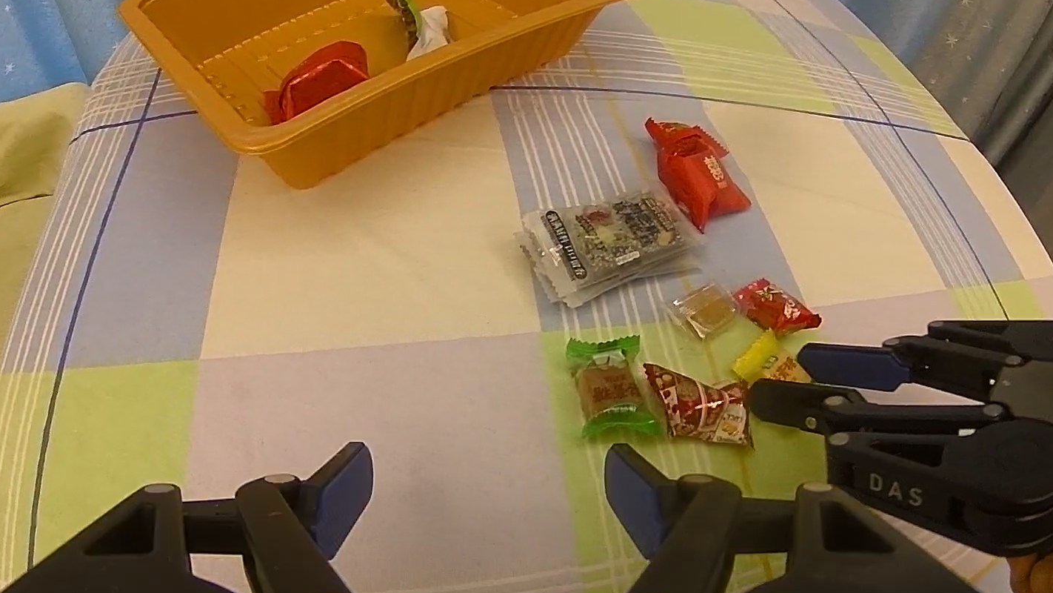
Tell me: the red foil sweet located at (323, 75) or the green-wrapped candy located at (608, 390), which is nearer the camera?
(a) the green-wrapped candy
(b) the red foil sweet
(a) the green-wrapped candy
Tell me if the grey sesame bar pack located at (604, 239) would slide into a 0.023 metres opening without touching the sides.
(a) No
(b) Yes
(a) No
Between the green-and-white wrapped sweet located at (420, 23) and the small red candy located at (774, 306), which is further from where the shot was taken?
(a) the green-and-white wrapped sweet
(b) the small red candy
(a) the green-and-white wrapped sweet
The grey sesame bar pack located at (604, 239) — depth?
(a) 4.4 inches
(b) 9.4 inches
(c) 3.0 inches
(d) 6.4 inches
(b) 9.4 inches
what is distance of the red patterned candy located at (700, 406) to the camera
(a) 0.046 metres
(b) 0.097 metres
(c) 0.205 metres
(c) 0.205 metres
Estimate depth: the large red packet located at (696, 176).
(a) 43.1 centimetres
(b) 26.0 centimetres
(b) 26.0 centimetres
